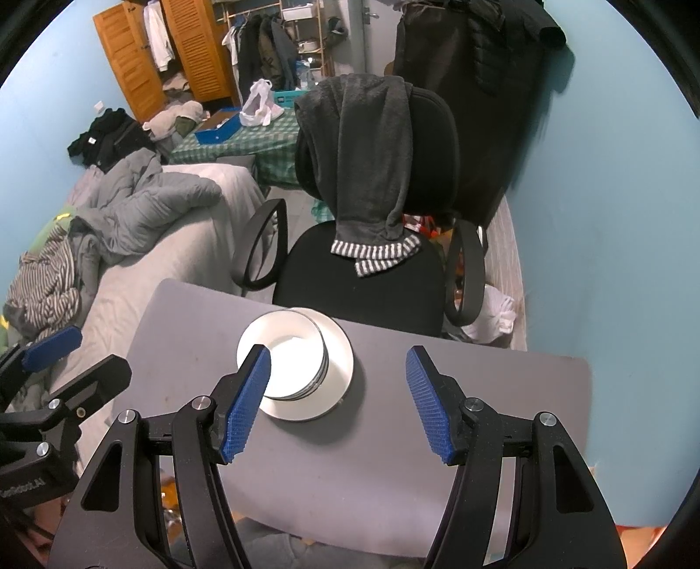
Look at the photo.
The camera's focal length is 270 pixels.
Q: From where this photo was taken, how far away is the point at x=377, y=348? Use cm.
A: It's 41.6 cm away.
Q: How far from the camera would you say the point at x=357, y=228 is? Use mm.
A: Somewhere near 774 mm.
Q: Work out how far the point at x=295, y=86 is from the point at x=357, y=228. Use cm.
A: I'd say 145.9 cm.
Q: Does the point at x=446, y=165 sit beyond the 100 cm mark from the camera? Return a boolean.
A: False
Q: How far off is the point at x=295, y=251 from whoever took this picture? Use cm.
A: 78.1 cm.
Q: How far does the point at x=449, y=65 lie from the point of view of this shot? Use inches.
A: Approximately 21.4 in.
